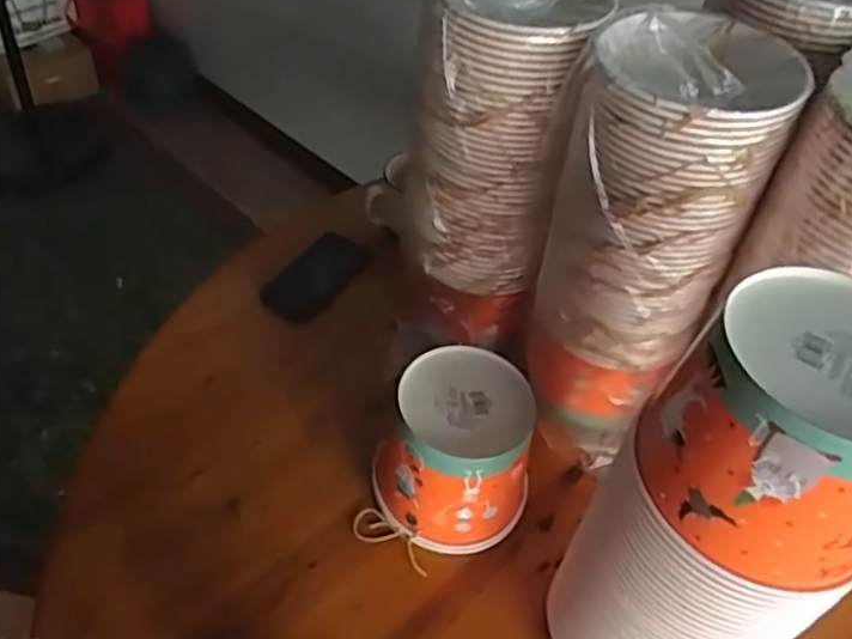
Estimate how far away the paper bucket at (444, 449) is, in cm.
74.3
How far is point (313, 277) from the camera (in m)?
1.010
